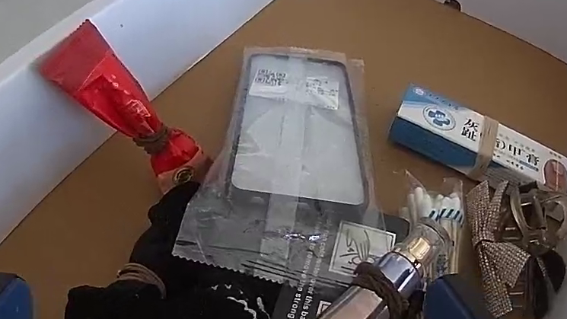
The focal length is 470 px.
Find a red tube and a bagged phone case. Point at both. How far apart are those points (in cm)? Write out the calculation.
Red tube: pixel (122, 103), depth ≈ 20.6 cm
Bagged phone case: pixel (297, 134), depth ≈ 24.1 cm
Offset in the image plane ≈ 8.4 cm
Depth offset = 24.1 - 20.6 = 3.5 cm
Straight-line distance = √(offset in the image plane² + depth offset²) = √(8.4² + 3.5²) = 9.1 cm
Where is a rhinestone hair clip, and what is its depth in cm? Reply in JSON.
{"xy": [518, 233], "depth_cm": 21.7}
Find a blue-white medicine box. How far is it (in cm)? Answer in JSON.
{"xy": [471, 140], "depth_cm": 25.4}
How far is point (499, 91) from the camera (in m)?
0.323
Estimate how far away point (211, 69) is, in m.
0.335
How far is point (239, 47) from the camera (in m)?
0.352
